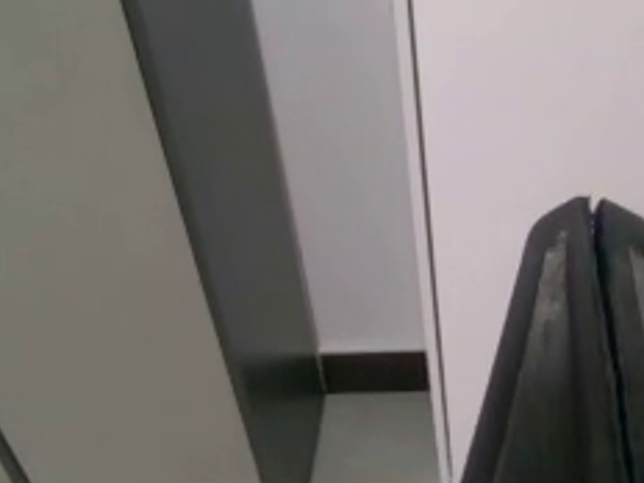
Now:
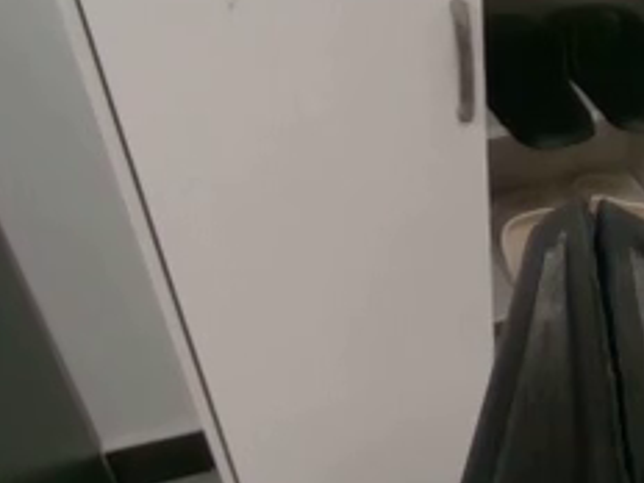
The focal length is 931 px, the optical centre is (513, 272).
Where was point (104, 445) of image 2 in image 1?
[321, 347]
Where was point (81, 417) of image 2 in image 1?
[308, 318]
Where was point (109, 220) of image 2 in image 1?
[369, 137]
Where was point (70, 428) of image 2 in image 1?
[298, 326]
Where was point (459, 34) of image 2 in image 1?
out of view
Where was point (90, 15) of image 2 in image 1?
out of view
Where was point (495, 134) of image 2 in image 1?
out of view
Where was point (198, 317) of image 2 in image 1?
[444, 226]
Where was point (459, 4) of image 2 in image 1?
out of view
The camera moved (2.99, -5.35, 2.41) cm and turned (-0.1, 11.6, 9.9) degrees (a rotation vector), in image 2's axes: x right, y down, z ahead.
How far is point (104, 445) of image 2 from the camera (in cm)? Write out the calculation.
In image 1: (321, 347)
Lens distortion: small
Without the rotation = (321, 347) rotated by (0.1, -11.6, -9.9) degrees = (131, 401)
Parallax in y = 401 - 445 = -44 px
Pixels from centre = 401 - 272 = 129 px
Depth = (focal length * move down - pixels from centre * move ahead) / parallax = (931 * (-5.35) - 129 * 2.41) / (-44) = (-4980.85 - 310.89) / (-44) = -5291.74 / (-44) = 120.3 cm
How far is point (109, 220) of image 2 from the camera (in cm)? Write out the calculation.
In image 1: (369, 137)
Lens distortion: small
Without the rotation = (369, 137) rotated by (0.1, -11.6, -9.9) degrees = (145, 173)
Parallax in y = 173 - 220 = -47 px
Pixels from centre = 173 - 272 = -99 px
Depth = (focal length * move down - pixels from centre * move ahead) / parallax = (931 * (-5.35) - (-99) * 2.41) / (-47) = (-4980.85 - (-238.59)) / (-47) = -4742.26 / (-47) = 100.9 cm
